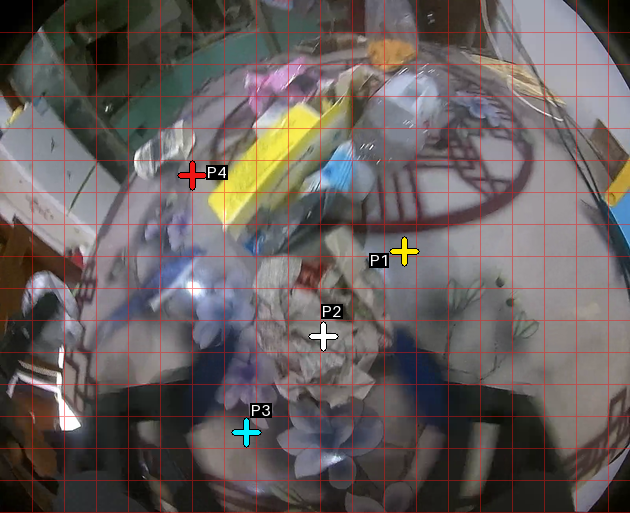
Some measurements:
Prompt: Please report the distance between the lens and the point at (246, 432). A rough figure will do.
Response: The point at (246, 432) sits about 13 centimeters away.

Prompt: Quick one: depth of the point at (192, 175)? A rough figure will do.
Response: About 26 centimeters from the camera.

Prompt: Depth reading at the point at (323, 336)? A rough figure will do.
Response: It's about 10 centimeters away.

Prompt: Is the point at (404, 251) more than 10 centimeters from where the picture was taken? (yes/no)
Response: Yes

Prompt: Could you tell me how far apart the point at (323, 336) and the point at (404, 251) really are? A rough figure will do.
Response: 9 centimeters

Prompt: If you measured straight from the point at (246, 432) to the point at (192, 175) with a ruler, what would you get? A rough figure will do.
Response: Looks like 28 centimeters.

